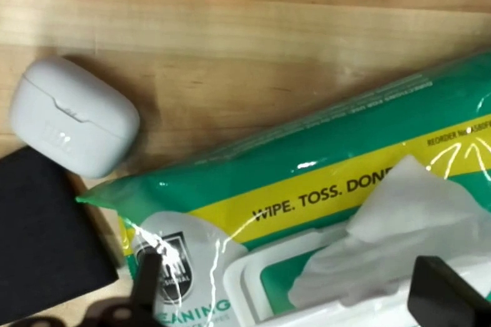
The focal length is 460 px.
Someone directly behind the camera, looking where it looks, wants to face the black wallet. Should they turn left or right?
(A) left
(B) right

A

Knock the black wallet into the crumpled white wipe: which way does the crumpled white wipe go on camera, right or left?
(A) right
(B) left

A

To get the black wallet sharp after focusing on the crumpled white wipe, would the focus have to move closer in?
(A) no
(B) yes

A

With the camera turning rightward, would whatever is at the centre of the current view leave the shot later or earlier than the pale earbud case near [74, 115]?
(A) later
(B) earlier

A

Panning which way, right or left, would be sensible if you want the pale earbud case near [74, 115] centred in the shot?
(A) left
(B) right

A

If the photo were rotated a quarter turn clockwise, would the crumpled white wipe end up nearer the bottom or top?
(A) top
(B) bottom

B

